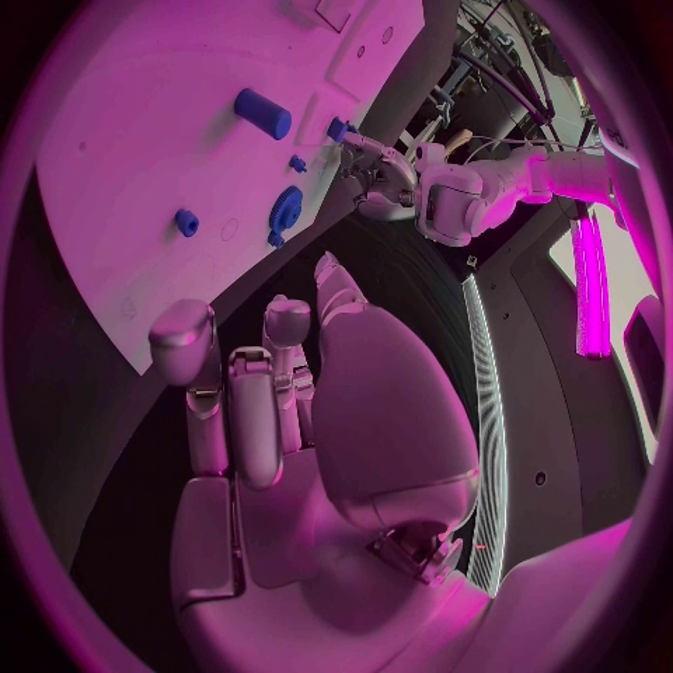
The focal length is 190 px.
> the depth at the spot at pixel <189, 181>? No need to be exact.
About 88 millimeters.
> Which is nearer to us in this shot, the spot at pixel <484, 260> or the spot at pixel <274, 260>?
The spot at pixel <274, 260>.
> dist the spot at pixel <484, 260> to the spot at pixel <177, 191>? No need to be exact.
About 3485 millimeters.
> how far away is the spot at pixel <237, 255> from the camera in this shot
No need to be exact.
About 220 millimeters.
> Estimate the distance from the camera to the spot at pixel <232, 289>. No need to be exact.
About 273 millimeters.
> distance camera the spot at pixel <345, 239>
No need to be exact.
About 1183 millimeters.
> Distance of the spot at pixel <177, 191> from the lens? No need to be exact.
About 83 millimeters.
